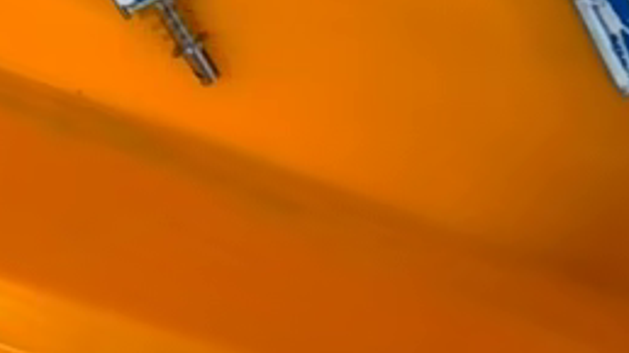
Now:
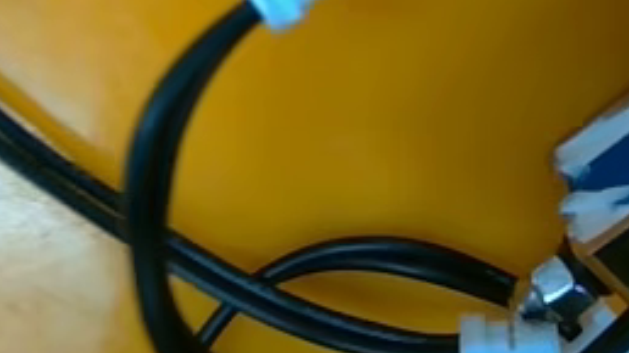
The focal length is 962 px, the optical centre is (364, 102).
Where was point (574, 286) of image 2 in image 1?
out of view
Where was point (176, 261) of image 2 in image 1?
out of view
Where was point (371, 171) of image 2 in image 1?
out of view
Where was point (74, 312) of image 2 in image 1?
out of view
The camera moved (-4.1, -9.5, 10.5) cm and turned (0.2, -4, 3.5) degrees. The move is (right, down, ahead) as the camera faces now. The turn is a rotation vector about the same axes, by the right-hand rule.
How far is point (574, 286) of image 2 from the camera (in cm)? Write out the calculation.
In image 1: out of view, so can't triangulate
Depth by eye ≈ 7.7 cm
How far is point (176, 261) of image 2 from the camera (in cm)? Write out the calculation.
In image 1: out of view, so can't triangulate
Depth by eye ≈ 8.6 cm
